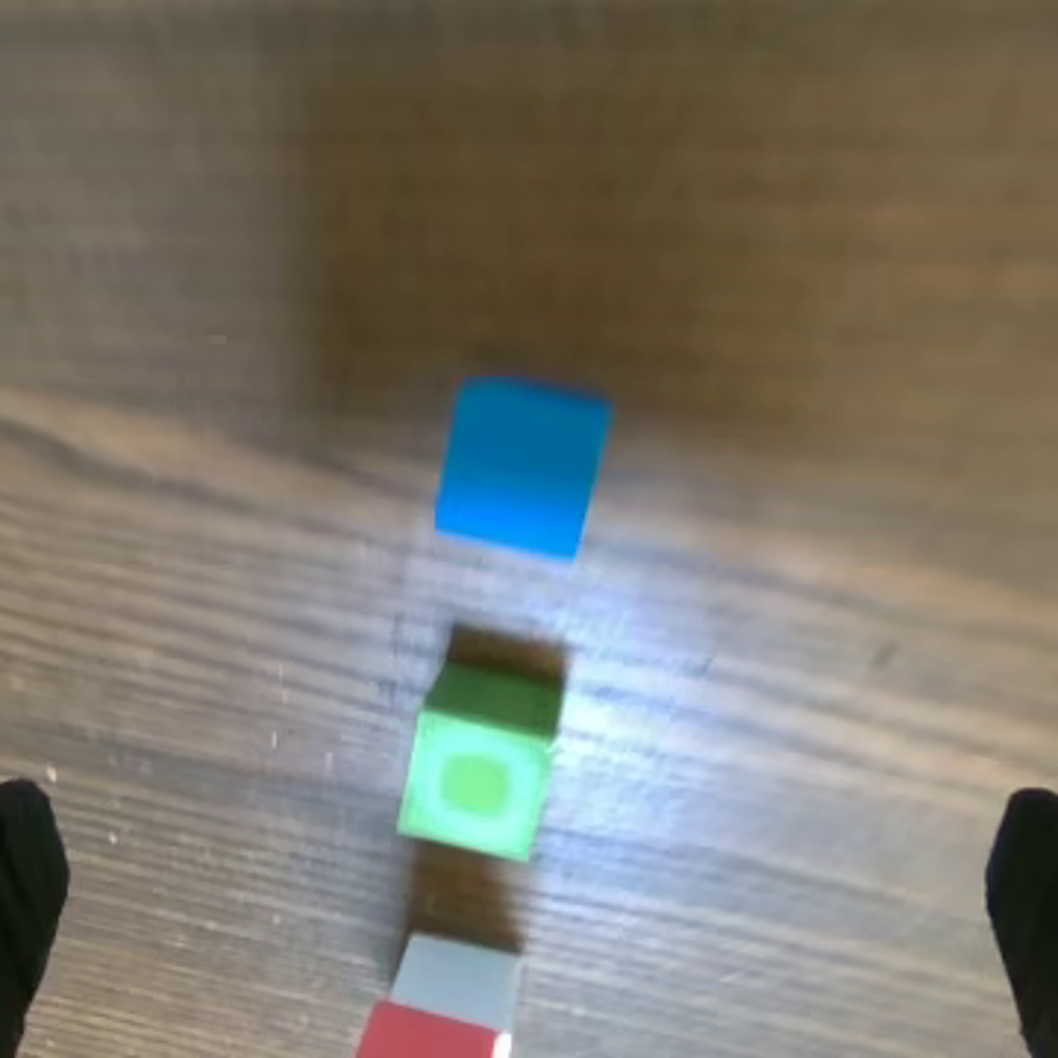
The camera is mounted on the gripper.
If the photo is rotated 90 degrees clockwise, which ends up farther left: the green cube located at (492,709) or the blue cube located at (524,424)?
The green cube.

In top-left-origin pixel coordinates, would checking whether the y of the blue cube located at (524,424) exceeds the y of the green cube located at (492,709) return true?
No.

